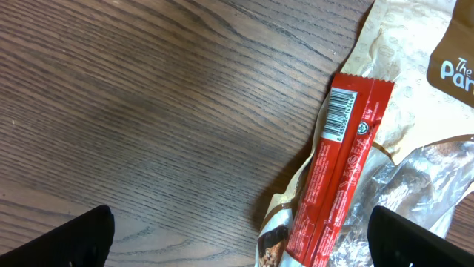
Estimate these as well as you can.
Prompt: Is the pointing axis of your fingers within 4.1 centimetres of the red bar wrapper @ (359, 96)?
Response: no

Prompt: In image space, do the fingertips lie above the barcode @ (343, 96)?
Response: no

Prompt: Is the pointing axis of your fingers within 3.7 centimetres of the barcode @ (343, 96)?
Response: no

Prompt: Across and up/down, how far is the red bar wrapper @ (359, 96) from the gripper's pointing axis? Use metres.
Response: 0.074 metres right, 0.029 metres up

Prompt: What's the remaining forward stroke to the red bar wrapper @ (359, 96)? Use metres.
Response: 0.070 metres

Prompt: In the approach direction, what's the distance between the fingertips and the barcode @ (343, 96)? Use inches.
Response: 2.9 inches

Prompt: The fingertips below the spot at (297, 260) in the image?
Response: no

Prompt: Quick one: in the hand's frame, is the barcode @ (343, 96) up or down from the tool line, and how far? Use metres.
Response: 0.027 metres up

